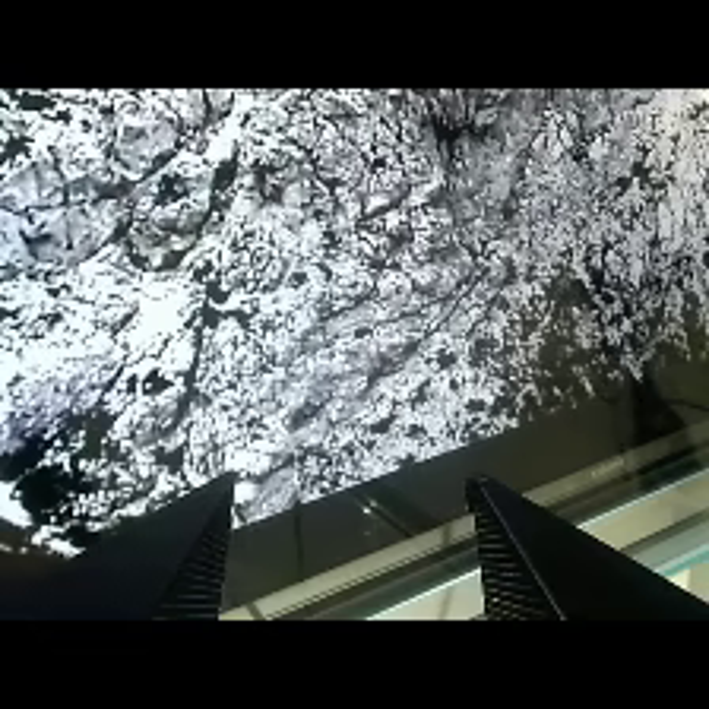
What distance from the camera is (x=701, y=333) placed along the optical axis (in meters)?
0.426

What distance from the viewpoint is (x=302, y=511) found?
35.5cm

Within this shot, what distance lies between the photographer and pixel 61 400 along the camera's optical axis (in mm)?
308

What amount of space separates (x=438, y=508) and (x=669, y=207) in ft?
0.664

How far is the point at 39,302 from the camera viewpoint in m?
0.298

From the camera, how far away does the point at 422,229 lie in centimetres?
35.5

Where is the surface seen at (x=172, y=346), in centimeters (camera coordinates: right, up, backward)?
(-6.7, 0.9, -32.1)

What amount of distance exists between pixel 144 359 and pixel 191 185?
7.5cm

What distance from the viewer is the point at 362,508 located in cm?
36.5

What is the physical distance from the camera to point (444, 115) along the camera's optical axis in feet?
1.150

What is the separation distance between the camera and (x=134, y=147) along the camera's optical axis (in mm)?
302

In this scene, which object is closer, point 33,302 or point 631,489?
point 33,302

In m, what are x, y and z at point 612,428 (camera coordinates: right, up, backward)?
(0.153, -0.034, -0.413)

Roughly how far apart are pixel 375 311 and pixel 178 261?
3.67 inches

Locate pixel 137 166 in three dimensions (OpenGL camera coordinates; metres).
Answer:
(-0.077, 0.080, -0.304)

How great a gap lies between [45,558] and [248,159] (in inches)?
7.35

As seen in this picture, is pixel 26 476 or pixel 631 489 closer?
pixel 26 476

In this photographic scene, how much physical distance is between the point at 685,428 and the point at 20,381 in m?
0.351

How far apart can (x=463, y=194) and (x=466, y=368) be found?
84 mm

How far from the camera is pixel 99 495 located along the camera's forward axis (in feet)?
1.048
